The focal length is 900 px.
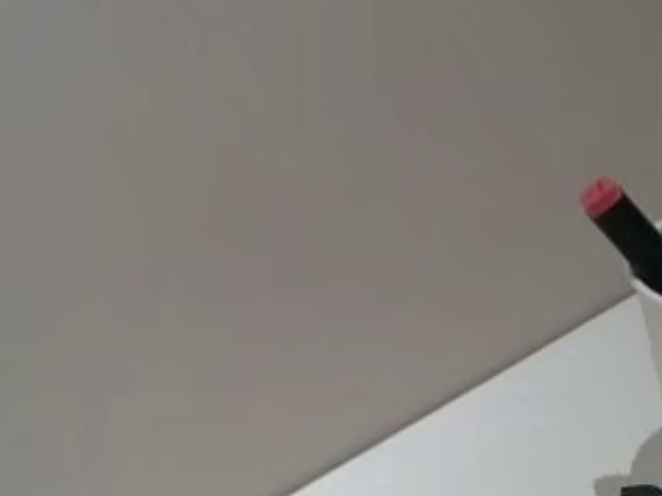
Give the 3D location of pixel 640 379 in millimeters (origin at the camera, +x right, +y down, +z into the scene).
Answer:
(151, 64, 427)

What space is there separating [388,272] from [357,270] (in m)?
0.017

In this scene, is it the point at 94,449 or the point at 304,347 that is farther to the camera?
the point at 304,347

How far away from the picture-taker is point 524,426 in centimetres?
41.0

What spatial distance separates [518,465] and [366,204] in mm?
133

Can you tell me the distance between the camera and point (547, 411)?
417mm

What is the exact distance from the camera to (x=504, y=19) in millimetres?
408

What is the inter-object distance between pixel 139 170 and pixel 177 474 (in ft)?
0.420

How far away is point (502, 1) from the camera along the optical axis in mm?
405

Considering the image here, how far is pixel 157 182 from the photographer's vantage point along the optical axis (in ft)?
1.139

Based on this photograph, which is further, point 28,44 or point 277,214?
point 277,214

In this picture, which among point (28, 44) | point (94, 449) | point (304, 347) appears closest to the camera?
point (28, 44)

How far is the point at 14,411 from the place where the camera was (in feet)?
1.114

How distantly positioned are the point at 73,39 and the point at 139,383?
13.4 centimetres

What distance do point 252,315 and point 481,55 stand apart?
15.7 cm

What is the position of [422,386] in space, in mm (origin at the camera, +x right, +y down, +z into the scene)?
(45, 67, 432)

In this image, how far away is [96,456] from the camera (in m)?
0.358

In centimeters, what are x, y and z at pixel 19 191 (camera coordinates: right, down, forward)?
(-10.9, -2.0, 32.4)

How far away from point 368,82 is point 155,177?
0.100m

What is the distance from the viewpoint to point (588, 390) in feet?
1.398

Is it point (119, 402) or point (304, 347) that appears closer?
point (119, 402)

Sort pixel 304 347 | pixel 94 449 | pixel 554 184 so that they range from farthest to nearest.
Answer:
pixel 554 184
pixel 304 347
pixel 94 449

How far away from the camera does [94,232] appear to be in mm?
340
